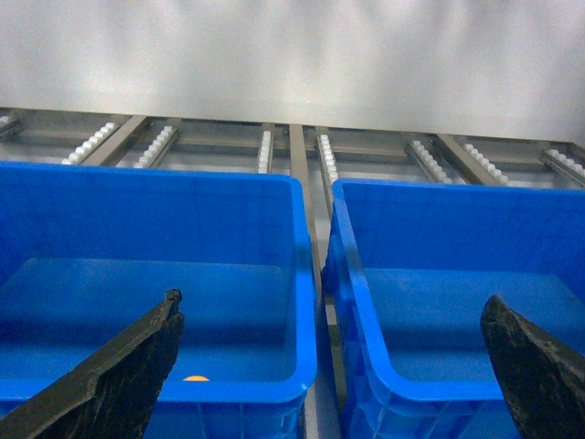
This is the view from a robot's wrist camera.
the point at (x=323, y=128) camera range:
106.7 centimetres
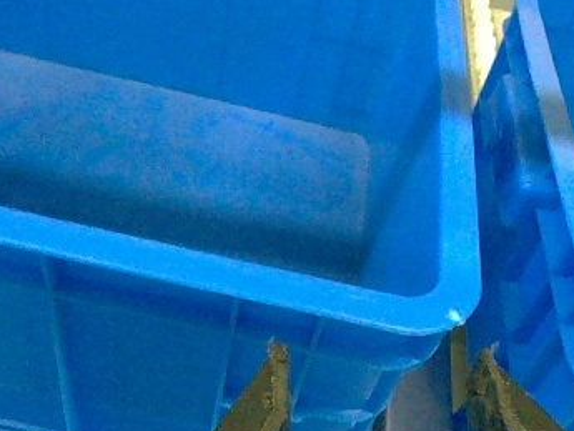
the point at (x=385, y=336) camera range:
22.4 centimetres
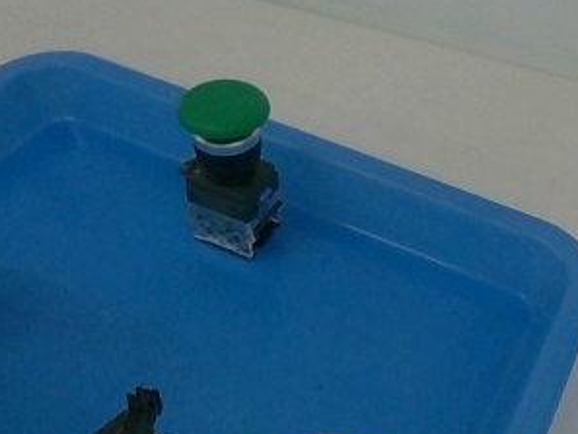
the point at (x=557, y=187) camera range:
41.1 centimetres
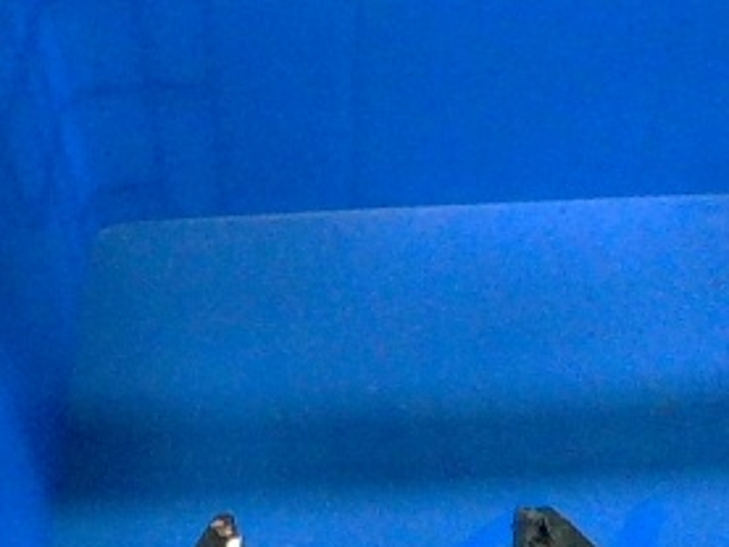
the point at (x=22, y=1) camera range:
38.8 centimetres
